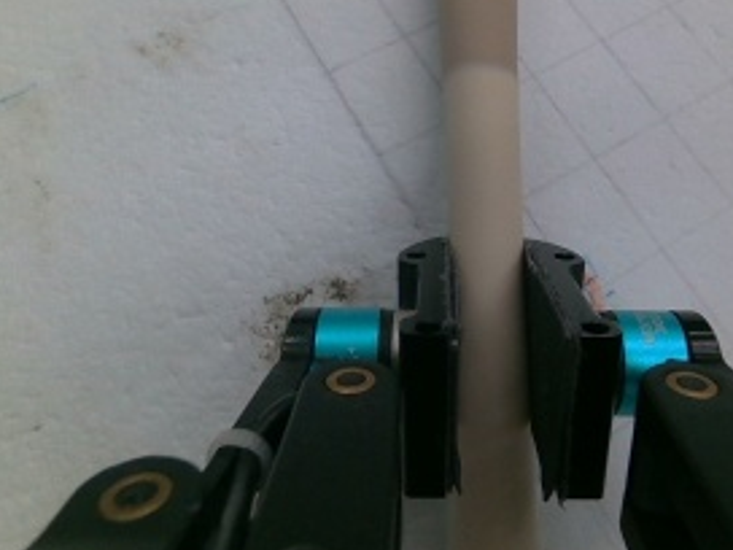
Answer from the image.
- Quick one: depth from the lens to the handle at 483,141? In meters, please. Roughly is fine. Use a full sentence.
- The range from the camera to the handle at 483,141 is 0.09 meters.
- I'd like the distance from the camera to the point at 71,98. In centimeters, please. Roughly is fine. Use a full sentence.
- Relative to the camera, the point at 71,98 sits at a depth of 14 centimeters.
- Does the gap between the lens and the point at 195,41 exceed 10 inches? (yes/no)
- No.
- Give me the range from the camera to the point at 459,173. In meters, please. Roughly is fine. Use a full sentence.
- The point at 459,173 lies at roughly 0.10 meters from the camera.
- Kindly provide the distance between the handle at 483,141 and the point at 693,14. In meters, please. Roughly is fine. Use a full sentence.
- The point at 693,14 lies at a distance from the handle at 483,141 of about 0.08 meters.
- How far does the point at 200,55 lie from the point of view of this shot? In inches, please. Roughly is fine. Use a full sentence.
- The range from the camera to the point at 200,55 is 5 inches.
